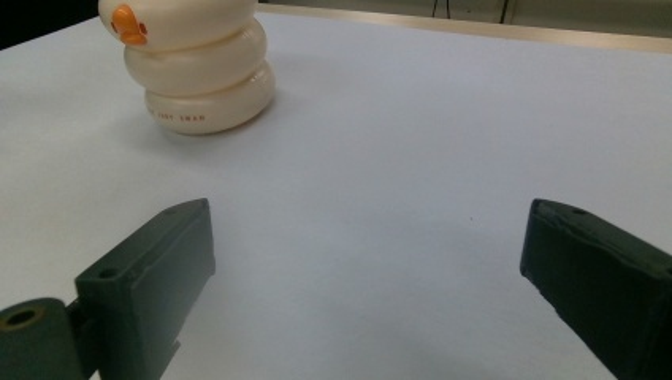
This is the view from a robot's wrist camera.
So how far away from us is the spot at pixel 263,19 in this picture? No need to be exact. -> 18 in
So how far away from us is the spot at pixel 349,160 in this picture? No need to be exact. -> 9 in
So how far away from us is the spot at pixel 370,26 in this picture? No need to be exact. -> 16 in
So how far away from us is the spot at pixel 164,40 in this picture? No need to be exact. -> 8 in
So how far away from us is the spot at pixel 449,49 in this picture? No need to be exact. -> 13 in
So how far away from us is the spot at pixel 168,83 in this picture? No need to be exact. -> 9 in
